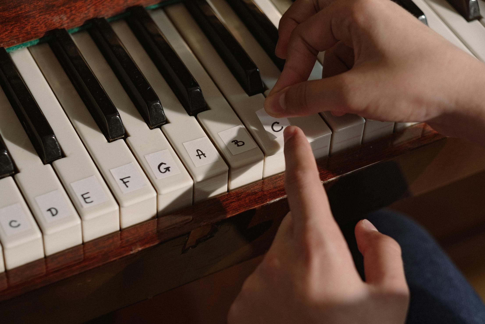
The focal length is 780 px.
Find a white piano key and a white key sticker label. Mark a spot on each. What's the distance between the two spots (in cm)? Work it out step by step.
White piano key: at (74, 157), depth: about 47.8 cm
White key sticker label: at (237, 140), depth: about 49.4 cm
Offset across the image: about 10.0 cm
Depth offset = 49.4 - 47.8 = 1.6 cm
Total distance = sqrt(offset across the image^2 + depth offset^2) = sqrt(10.0^2 + 1.6^2) = 10.1 cm
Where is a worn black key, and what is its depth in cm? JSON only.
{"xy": [87, 84], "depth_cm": 50.3}
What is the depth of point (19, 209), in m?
0.450
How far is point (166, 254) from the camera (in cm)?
49.0
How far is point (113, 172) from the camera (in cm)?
47.1
